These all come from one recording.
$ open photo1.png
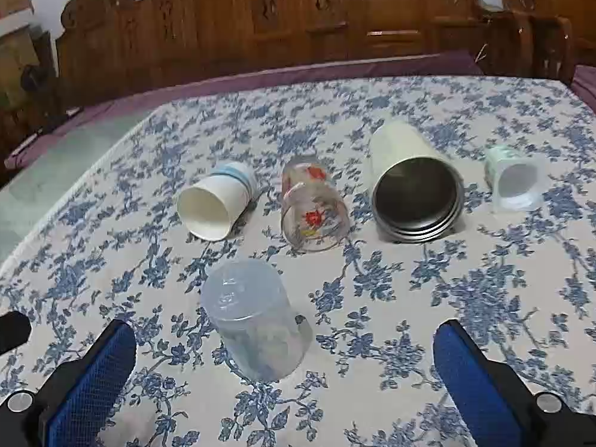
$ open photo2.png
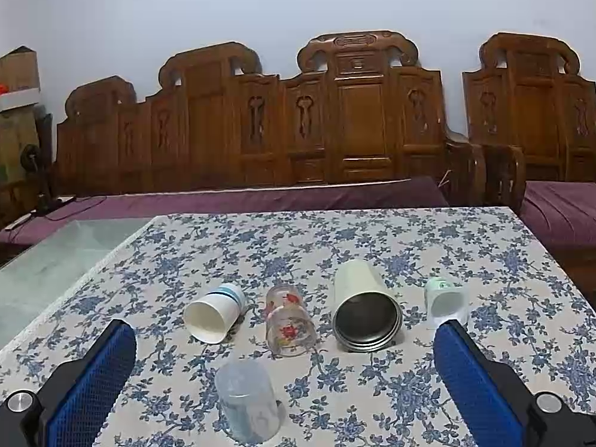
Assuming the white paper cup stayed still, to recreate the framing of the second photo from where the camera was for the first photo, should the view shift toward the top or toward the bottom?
toward the top
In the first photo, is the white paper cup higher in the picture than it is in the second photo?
yes
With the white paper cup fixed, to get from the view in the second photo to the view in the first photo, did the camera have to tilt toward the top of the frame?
no
